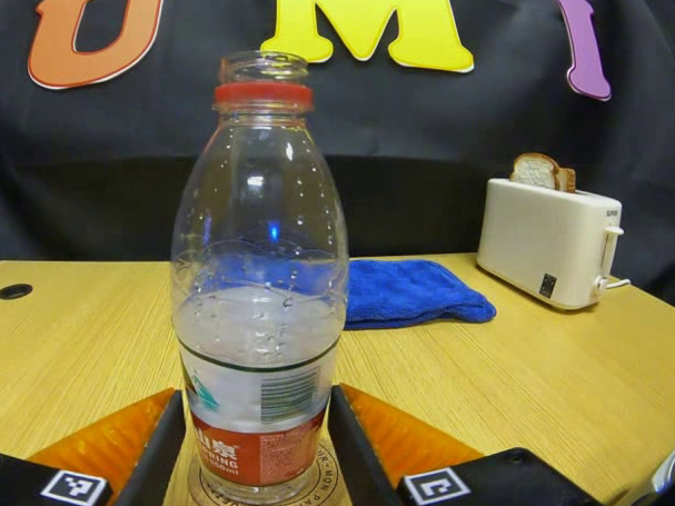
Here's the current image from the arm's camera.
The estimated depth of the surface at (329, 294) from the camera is 103 mm.
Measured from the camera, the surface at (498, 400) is 227 mm away.
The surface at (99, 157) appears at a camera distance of 431 mm.
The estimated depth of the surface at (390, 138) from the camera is 524 mm.
